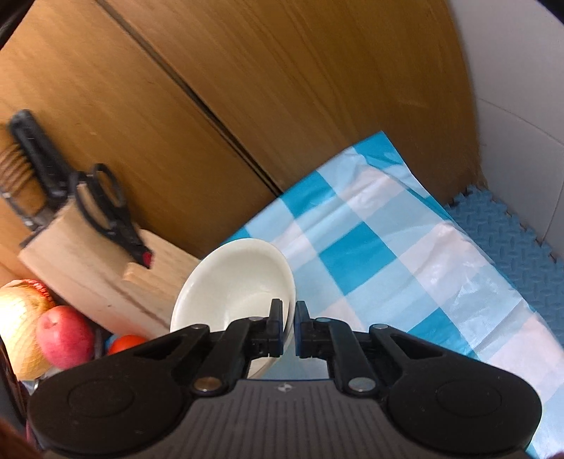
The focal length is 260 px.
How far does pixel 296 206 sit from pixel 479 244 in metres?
0.384

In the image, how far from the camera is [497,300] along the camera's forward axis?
0.135 m

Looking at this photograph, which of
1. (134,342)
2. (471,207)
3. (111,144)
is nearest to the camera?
(111,144)

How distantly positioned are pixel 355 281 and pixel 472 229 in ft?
1.284

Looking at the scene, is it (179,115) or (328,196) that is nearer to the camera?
(179,115)

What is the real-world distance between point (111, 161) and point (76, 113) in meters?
0.070

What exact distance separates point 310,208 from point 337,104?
0.126m

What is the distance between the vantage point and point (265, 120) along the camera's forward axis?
0.831ft

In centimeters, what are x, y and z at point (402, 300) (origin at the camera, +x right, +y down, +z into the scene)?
(8.8, 4.1, 18.0)

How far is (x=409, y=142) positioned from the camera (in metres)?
0.326

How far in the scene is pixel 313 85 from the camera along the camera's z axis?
9.51 inches

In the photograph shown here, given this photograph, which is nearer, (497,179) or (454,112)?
(454,112)

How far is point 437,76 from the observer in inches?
10.44

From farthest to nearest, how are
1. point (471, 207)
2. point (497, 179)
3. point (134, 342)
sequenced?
point (471, 207) → point (497, 179) → point (134, 342)

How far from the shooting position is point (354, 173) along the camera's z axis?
0.283 m

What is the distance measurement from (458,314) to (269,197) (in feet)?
0.822

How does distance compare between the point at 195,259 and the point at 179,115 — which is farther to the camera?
the point at 195,259

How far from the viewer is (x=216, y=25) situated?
0.568 ft

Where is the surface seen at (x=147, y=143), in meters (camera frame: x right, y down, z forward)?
(-0.142, -0.105, 0.231)

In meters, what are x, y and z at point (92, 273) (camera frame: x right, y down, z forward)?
(-0.180, 0.026, 0.198)

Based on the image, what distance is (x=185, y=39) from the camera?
0.172 m

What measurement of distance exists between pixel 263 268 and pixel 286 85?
0.186 m

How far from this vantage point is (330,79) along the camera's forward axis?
0.241 metres
